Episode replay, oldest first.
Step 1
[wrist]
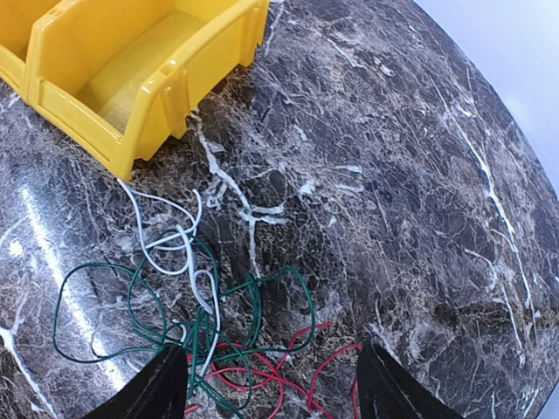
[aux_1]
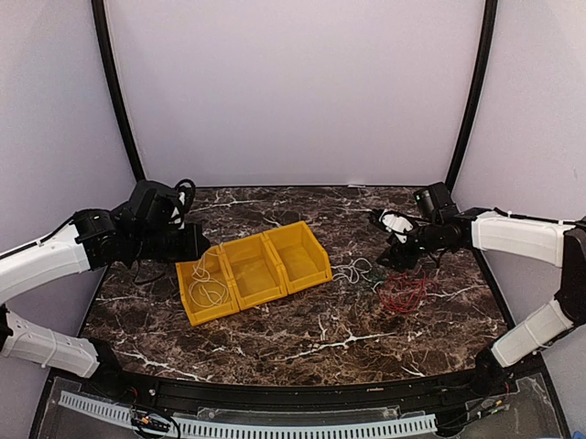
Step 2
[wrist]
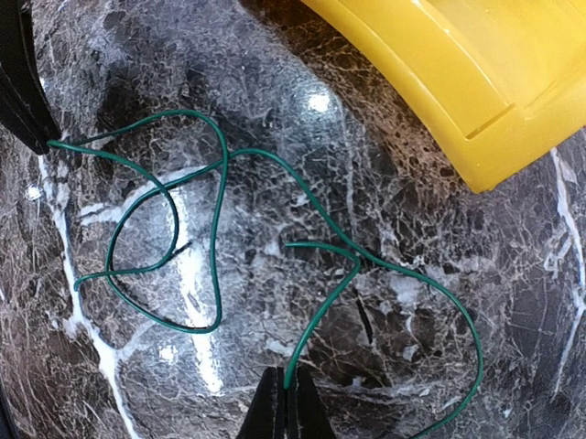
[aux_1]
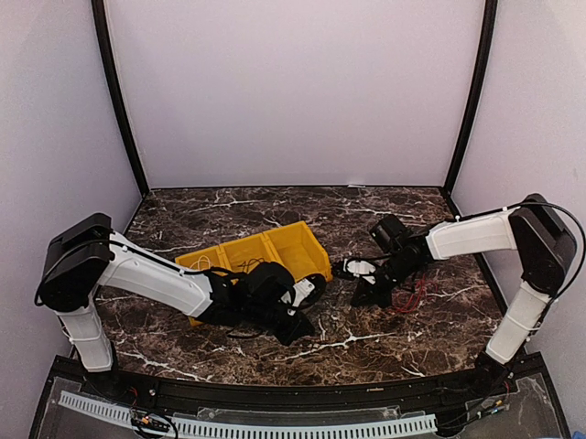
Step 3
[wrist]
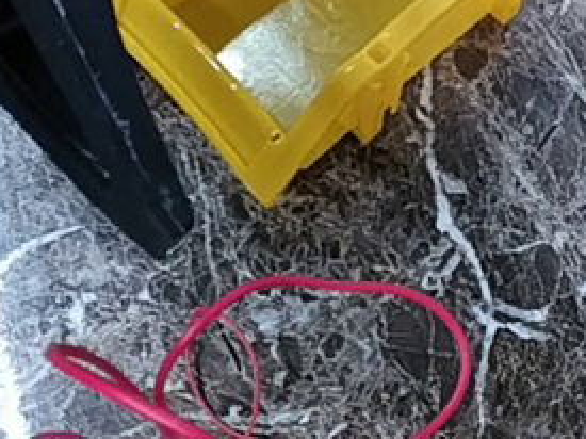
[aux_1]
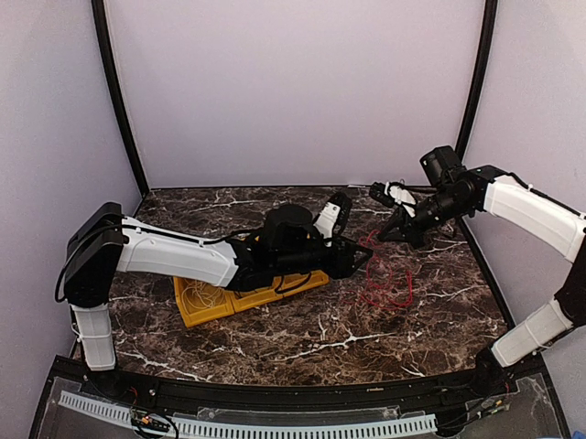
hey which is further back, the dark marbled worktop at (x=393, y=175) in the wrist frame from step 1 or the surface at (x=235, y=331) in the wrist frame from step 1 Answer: The dark marbled worktop at (x=393, y=175) in the wrist frame from step 1.
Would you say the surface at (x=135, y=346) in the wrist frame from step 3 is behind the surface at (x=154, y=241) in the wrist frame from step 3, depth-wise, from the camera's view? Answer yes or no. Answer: Yes.
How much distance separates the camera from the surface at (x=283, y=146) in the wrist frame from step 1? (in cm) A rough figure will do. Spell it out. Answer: Twenty-three centimetres.
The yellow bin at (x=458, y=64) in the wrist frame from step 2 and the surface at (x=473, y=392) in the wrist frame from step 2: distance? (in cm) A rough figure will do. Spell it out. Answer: Twelve centimetres.
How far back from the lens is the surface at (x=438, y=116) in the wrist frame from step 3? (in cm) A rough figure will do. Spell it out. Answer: Thirty-one centimetres.
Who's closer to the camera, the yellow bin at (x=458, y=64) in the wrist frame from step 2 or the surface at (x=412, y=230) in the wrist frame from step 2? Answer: The yellow bin at (x=458, y=64) in the wrist frame from step 2.
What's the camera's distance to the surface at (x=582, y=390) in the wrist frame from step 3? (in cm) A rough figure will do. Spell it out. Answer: Twenty-eight centimetres.
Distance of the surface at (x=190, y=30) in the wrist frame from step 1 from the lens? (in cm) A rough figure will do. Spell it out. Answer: Twenty-four centimetres.
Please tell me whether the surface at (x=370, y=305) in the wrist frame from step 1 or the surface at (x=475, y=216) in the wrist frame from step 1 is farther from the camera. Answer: The surface at (x=475, y=216) in the wrist frame from step 1.
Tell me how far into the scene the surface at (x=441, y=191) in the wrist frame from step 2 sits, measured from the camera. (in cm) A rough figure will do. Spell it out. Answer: Eleven centimetres.
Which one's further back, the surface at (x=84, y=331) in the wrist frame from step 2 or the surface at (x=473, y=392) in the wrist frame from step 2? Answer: The surface at (x=84, y=331) in the wrist frame from step 2.
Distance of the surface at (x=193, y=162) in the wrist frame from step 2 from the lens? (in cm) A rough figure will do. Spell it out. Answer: Twelve centimetres.
